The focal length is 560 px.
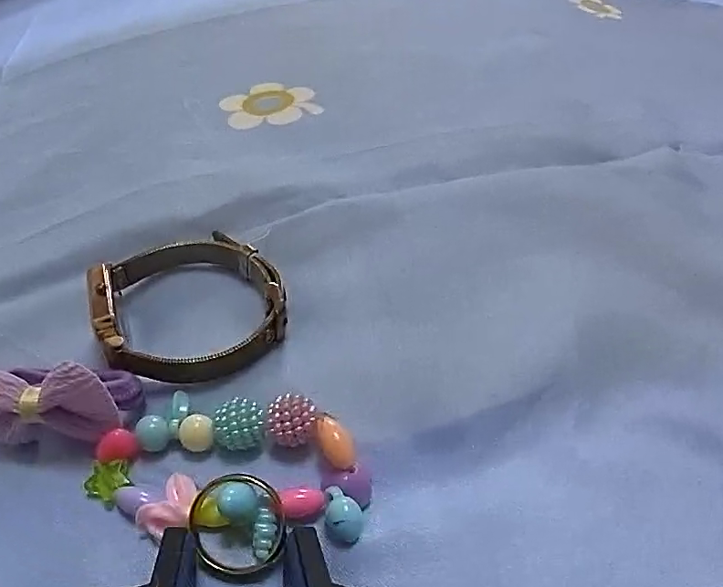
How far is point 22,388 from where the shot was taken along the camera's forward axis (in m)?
0.129

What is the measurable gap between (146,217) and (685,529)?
210 mm

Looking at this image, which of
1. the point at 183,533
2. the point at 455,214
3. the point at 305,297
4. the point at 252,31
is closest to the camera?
the point at 183,533

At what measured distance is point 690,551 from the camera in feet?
0.368

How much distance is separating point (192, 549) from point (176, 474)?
24 mm

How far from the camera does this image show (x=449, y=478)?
0.131 metres

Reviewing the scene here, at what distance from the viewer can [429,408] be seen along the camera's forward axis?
0.146 metres

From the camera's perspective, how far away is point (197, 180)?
22.4 centimetres

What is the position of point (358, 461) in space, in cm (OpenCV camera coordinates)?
(0.0, 4.1, 13.4)

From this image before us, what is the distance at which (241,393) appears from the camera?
0.494 feet

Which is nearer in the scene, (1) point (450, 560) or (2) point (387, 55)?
(1) point (450, 560)

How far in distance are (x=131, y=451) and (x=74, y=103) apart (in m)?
0.252

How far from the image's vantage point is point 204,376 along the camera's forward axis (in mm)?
152

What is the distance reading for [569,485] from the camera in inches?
5.04

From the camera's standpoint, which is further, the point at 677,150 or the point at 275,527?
the point at 677,150

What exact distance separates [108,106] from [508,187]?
0.219 metres

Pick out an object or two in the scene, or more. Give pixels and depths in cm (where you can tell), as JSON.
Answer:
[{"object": "gold ring", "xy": [240, 526]}, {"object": "pastel plastic bead bracelet", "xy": [232, 454]}, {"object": "purple bow hair tie", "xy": [38, 403]}, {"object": "mesh-band watch", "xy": [194, 311]}, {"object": "blue flowered sheet", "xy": [589, 319], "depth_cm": 16.6}]

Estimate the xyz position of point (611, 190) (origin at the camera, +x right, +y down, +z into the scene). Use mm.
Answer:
(105, -46, 216)
